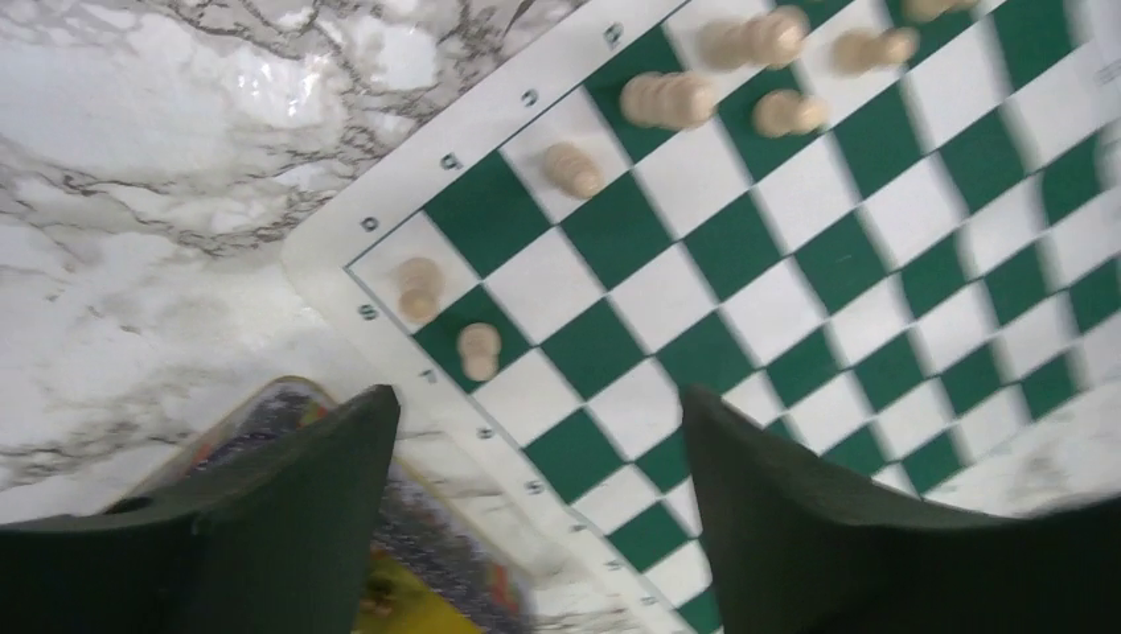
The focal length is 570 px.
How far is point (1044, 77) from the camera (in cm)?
23.9
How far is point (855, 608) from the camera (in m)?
0.062
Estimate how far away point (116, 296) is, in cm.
20.8
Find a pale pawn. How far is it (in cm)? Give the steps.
Location: (574, 172)
Endpoints: (558, 186), (588, 156)
Size in pixels = √((588 - 558)² + (186 - 156)²) = 42 px
Actual size ≈ 1.4 cm
Distance from the camera = focal length × actual size / size in pixels = 570 × 1.4 / 42 = 19.0 cm
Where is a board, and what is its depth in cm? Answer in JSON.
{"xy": [854, 271], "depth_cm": 25.8}
